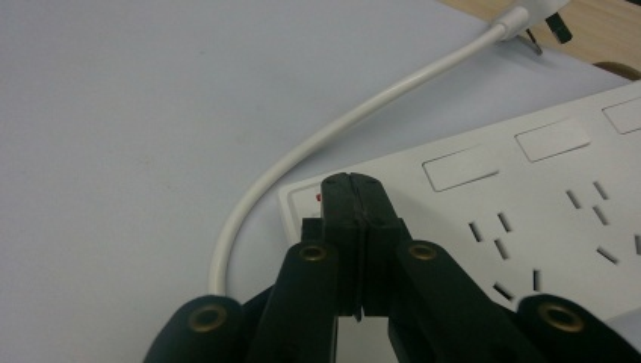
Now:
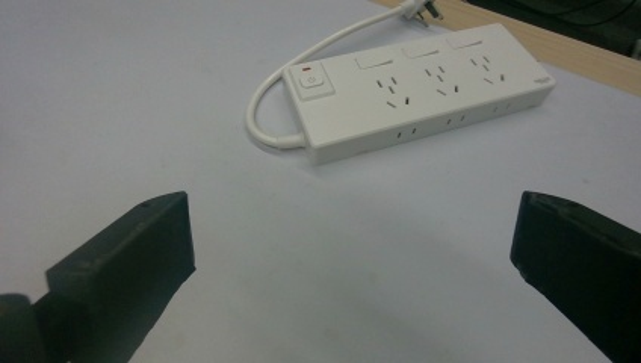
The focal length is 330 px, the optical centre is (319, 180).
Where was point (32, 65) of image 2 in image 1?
out of view
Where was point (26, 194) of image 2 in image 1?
out of view
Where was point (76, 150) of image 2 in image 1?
out of view
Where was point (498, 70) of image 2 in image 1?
out of view
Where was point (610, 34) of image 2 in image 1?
out of view
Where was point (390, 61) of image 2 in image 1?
[495, 172]
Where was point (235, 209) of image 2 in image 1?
out of view
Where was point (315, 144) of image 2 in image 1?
out of view
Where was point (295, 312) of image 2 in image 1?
out of view
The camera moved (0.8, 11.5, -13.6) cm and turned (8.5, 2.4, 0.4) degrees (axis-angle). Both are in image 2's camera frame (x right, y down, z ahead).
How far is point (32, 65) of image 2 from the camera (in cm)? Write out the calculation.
Same point in image 1: out of view, so can't triangulate
Depth ≈ 29.8 cm
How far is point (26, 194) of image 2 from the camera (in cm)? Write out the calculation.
Same point in image 1: out of view, so can't triangulate
Depth ≈ 23.3 cm
